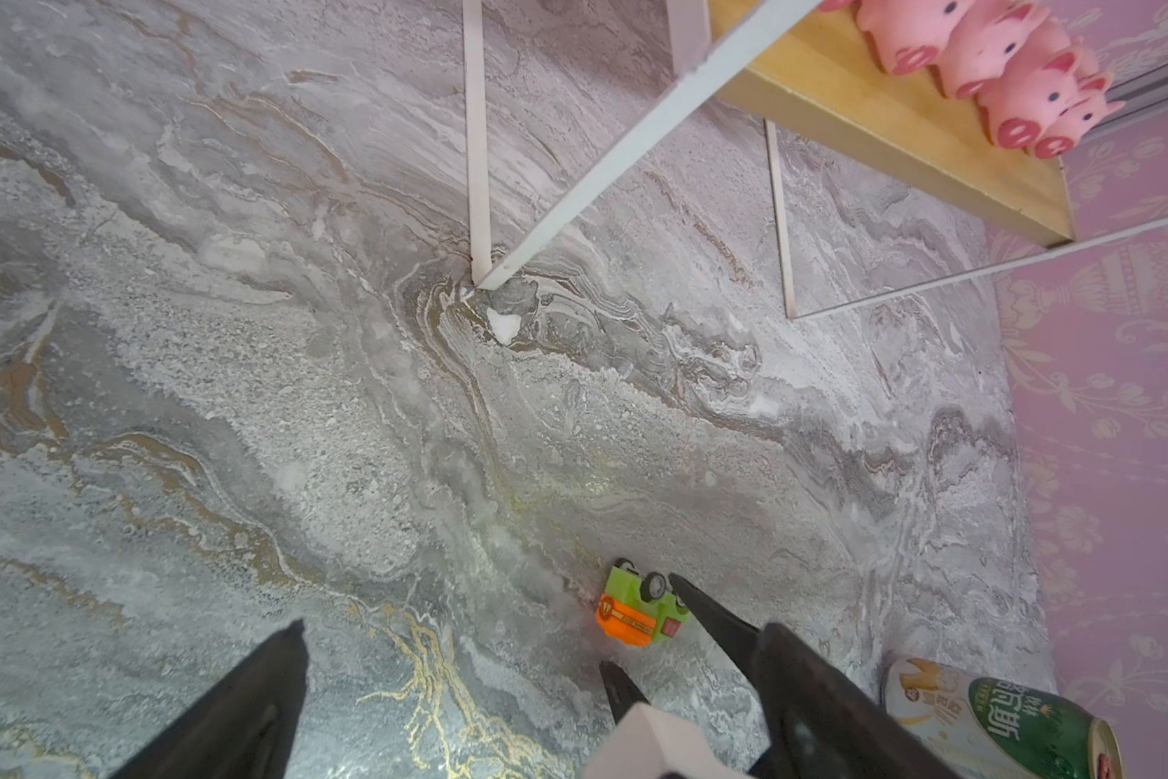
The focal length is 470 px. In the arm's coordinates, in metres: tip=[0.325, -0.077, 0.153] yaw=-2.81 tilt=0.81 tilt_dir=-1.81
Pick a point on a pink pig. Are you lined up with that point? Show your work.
Pink pig: at (916, 1)
Going straight down, the gripper lands at: (379, 552)
Gap right in the image ≈ 0.114 m
Gap up in the image ≈ 0.167 m
Image right, in the arm's axes = (cos(yaw), sin(yaw)) = (cos(-2.81), sin(-2.81)) = (-0.946, -0.326)
Image up, in the arm's axes = (-sin(yaw), cos(yaw)) = (0.326, -0.946)
Move = gap right × image right + gap up × image up = 0.114 × (-0.946, -0.326) + 0.167 × (0.326, -0.946) = (-0.053, -0.195) m
Goal = tip + move = (0.325, -0.077) + (-0.053, -0.195) = (0.272, -0.272) m
Length of the move = √((-0.053)² + (-0.195)²) = 0.202 m
Lined up (within 0.02 m)? 0.202 ≥ 0.02, so no
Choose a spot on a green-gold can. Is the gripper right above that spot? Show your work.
Green-gold can: at (1014, 734)
Going straight down, the gripper lands at: (379, 552)
Gap right in the image ≈ 0.403 m
Gap up in the image ≈ -0.127 m
Image right, in the arm's axes = (cos(yaw), sin(yaw)) = (cos(-2.81), sin(-2.81)) = (-0.946, -0.326)
Image up, in the arm's axes = (-sin(yaw), cos(yaw)) = (0.326, -0.946)
Move = gap right × image right + gap up × image up = 0.403 × (-0.946, -0.326) + (-0.127) × (0.326, -0.946) = (-0.423, -0.011) m
Goal = tip + move = (0.325, -0.077) + (-0.423, -0.011) = (-0.098, -0.088) m
Length of the move = √((-0.423)² + (-0.011)²) = 0.423 m
Lined up (within 0.02 m)? 0.423 ≥ 0.02, so no
